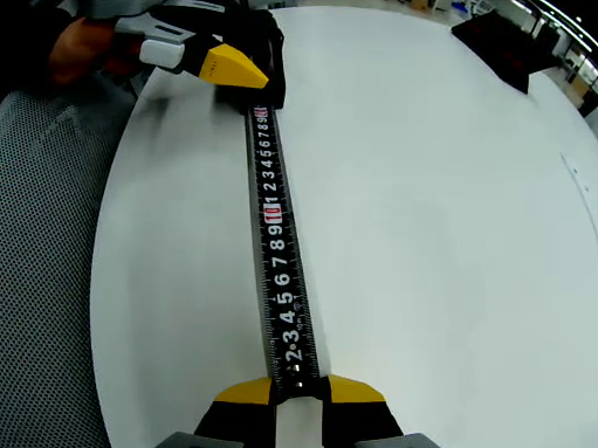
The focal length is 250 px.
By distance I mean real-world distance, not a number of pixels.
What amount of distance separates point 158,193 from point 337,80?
0.196 metres

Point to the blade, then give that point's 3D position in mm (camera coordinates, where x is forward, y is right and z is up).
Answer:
[276, 250], at (127, -11, -14)

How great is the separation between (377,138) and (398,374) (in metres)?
0.169

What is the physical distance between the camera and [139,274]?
0.143 m

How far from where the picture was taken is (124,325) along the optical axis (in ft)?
0.420

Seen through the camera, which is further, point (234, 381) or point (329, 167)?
point (329, 167)

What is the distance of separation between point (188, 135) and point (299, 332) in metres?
0.185

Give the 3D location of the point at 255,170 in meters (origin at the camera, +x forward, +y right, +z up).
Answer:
(0.150, -0.027, 0.034)

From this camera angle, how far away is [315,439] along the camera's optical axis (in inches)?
3.92

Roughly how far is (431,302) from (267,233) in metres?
0.107

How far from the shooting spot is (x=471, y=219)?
154mm

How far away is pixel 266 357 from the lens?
12.2cm

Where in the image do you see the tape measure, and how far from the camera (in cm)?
[265, 88], 18.4 cm

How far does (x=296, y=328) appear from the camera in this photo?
0.358 ft

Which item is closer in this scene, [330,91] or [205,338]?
[205,338]

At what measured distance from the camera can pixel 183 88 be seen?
23.1cm

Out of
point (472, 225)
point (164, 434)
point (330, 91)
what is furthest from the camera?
point (330, 91)

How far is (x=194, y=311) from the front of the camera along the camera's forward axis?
13.3cm

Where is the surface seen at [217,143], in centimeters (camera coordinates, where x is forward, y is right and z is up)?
(18.7, -6.6, 6.7)
